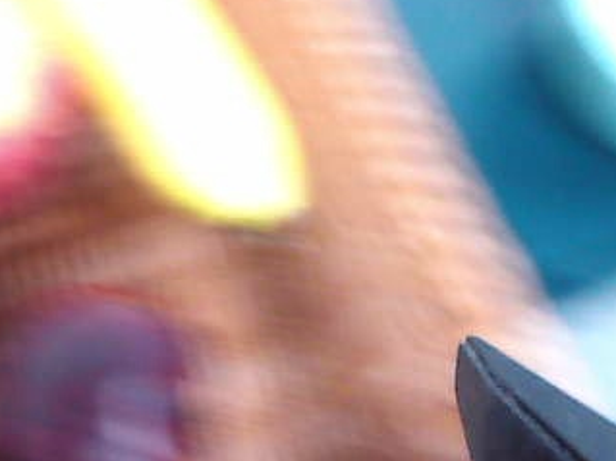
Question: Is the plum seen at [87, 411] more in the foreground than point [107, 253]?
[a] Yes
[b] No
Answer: a

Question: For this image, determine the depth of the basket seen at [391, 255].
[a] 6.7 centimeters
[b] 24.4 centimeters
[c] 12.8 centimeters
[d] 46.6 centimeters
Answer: b

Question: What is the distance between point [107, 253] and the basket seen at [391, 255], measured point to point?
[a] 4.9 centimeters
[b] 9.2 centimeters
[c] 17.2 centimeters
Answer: b

